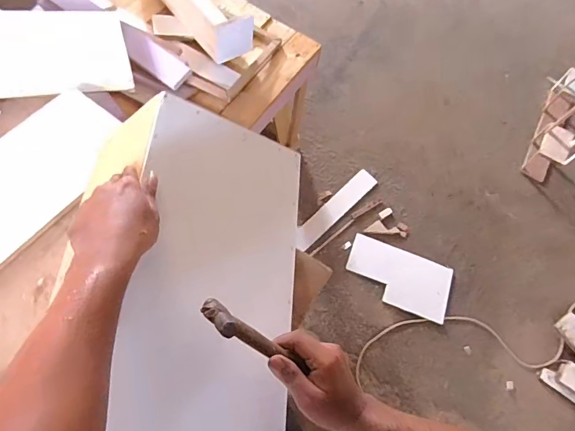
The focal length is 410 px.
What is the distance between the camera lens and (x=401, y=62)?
191.3 cm

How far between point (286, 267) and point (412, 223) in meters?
1.170

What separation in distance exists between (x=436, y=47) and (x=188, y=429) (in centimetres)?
206.4

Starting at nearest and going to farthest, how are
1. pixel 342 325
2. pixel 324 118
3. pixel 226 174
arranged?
pixel 226 174
pixel 342 325
pixel 324 118

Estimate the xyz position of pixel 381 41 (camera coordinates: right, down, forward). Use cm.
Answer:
(46.2, -85.7, 199.1)

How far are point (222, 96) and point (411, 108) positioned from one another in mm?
1094

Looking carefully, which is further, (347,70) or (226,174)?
(347,70)

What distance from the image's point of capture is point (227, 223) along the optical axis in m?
0.571

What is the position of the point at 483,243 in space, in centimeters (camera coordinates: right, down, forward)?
(78.7, 11.2, 162.4)

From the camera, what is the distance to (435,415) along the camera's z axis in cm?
129.2

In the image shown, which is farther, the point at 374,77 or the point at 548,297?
the point at 374,77

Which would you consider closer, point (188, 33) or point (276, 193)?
point (276, 193)

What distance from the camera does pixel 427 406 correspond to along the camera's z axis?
1311mm

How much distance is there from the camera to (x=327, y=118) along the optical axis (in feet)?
5.718

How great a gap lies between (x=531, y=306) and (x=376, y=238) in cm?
60.7

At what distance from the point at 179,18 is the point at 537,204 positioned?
1543mm

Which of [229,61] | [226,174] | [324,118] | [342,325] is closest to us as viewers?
[226,174]

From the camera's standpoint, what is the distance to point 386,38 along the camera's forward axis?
2.002 m

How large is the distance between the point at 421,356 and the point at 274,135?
0.954 metres

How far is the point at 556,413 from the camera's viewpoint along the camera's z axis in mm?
1364

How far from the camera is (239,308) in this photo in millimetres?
541

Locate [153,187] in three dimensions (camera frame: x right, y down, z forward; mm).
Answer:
(-161, -34, 491)

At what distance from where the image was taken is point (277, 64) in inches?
46.98
